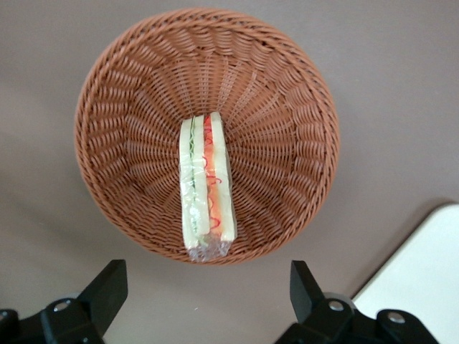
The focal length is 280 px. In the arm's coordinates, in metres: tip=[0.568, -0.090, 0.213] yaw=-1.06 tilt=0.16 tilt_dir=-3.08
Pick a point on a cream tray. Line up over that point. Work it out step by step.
Cream tray: pixel (423, 286)
Going straight down, the gripper lands at: (226, 191)
Gap right in the image: about 0.284 m
Gap up in the image: about -0.186 m
Image right, in the arm's axes = (cos(yaw), sin(yaw)) = (cos(-1.06), sin(-1.06)) = (0.489, -0.872)
Image up, in the arm's axes = (-sin(yaw), cos(yaw)) = (0.872, 0.489)
Move = gap right * image right + gap up * image up = 0.284 * (0.489, -0.872) + (-0.186) * (0.872, 0.489) = (-0.023, -0.339) m
Target = tip + move = (0.568, -0.090) + (-0.023, -0.339) = (0.545, -0.429) m
Distance to move = sqrt((-0.023)^2 + (-0.339)^2) = 0.340 m
Lined up before moving (within 0.02 m)? 0.340 >= 0.02, so no
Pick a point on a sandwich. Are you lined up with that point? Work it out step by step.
Sandwich: pixel (205, 190)
Going straight down, the gripper lands at: (226, 191)
Gap right in the image: about -0.021 m
Gap up in the image: about 0.001 m
Image right, in the arm's axes = (cos(yaw), sin(yaw)) = (cos(-1.06), sin(-1.06)) = (0.489, -0.872)
Image up, in the arm's axes = (-sin(yaw), cos(yaw)) = (0.872, 0.489)
Move = gap right * image right + gap up * image up = -0.021 * (0.489, -0.872) + 0.001 * (0.872, 0.489) = (-0.009, 0.019) m
Target = tip + move = (0.568, -0.090) + (-0.009, 0.019) = (0.559, -0.071) m
Distance to move = sqrt((-0.009)^2 + 0.019^2) = 0.021 m
Lined up (within 0.02 m)? 0.021 >= 0.02, so no
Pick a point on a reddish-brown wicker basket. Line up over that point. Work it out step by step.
Reddish-brown wicker basket: pixel (287, 107)
Going straight down, the gripper lands at: (226, 191)
Gap right in the image: about 0.067 m
Gap up in the image: about 0.076 m
Image right, in the arm's axes = (cos(yaw), sin(yaw)) = (cos(-1.06), sin(-1.06)) = (0.489, -0.872)
Image up, in the arm's axes = (-sin(yaw), cos(yaw)) = (0.872, 0.489)
Move = gap right * image right + gap up * image up = 0.067 * (0.489, -0.872) + 0.076 * (0.872, 0.489) = (0.099, -0.021) m
Target = tip + move = (0.568, -0.090) + (0.099, -0.021) = (0.667, -0.111) m
Distance to move = sqrt(0.099^2 + (-0.021)^2) = 0.101 m
Lined up before moving (within 0.02 m)? 0.101 >= 0.02, so no
